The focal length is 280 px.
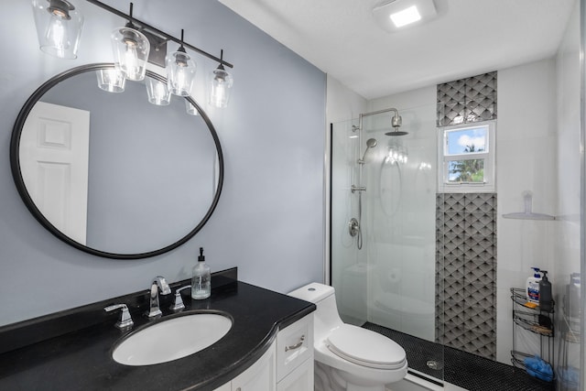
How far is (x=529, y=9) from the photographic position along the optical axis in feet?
5.18

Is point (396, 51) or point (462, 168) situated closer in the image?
point (396, 51)

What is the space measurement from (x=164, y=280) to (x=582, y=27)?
231 cm

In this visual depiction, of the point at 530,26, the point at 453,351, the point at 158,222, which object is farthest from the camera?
the point at 453,351

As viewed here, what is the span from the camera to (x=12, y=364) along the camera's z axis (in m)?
0.81

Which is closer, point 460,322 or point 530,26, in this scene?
point 530,26

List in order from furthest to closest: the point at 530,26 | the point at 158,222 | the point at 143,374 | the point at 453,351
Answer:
1. the point at 453,351
2. the point at 530,26
3. the point at 158,222
4. the point at 143,374

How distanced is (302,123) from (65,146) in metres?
1.50

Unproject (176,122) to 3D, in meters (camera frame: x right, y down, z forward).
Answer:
(-0.56, -0.35, 1.34)

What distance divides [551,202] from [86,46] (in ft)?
9.93

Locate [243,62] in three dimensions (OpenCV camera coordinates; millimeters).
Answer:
(-300, -798, 1672)

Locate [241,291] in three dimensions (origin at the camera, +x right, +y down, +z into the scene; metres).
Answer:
(-0.27, 0.50, 1.44)

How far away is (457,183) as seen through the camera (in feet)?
8.43

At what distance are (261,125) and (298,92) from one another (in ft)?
1.75

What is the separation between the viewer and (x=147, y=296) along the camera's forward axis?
3.94 feet

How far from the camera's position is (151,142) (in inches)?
49.3

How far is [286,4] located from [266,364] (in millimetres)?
1772

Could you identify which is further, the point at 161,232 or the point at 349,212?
the point at 349,212

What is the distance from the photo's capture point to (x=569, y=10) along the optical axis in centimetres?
159

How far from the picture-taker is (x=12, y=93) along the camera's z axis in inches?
35.4

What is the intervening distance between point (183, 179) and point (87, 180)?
398mm

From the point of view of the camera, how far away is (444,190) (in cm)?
261

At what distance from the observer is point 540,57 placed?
7.03 feet
